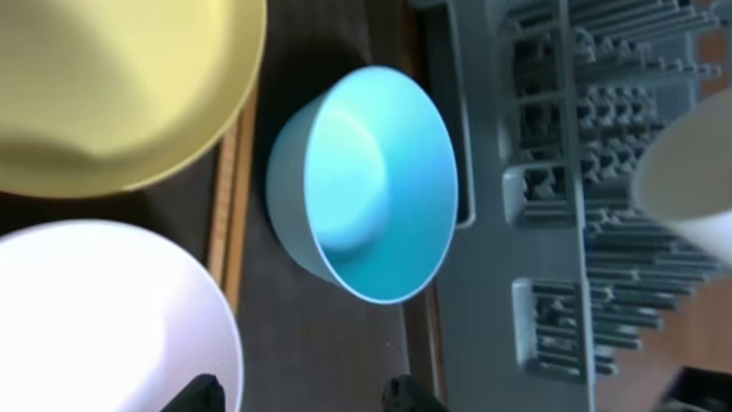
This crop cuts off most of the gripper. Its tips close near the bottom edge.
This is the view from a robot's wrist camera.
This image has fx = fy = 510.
- How much approach distance remains between the fingertips and the blue bowl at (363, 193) in meters? Round it. Tell me briefly.
- Around 0.22m forward.
- How much approach distance remains between the fingertips and the yellow plate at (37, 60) in meters? Round it. Tell me briefly.
- Around 0.13m forward.
- For the gripper to line up with the yellow plate, what vertical move in the gripper's own frame is needed in meters? Round it. Answer in a sentence.
- Nudge it 0.04m up.
- From the wrist camera, does the blue bowl show up left or right of the gripper? Tell me briefly.
- right
- In which direction and by how much should the end effector translate sideways to align with the yellow plate in meters? Round it. Tell me briefly.
- Maybe 0.10m to the left.
